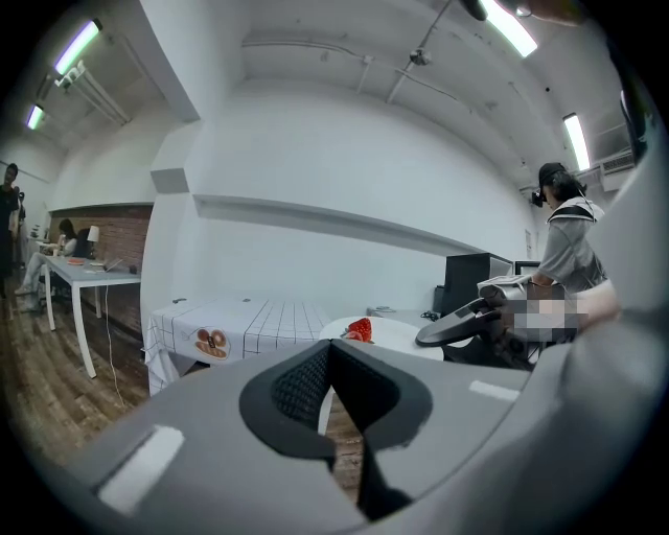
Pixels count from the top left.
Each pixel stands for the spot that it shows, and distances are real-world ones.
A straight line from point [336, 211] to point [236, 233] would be 0.809m long.
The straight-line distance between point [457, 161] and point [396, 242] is 1.515m.
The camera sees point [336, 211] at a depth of 1.174m.
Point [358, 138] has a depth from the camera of 1.208m.
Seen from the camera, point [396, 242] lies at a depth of 1.410m.
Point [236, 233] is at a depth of 1.130m.
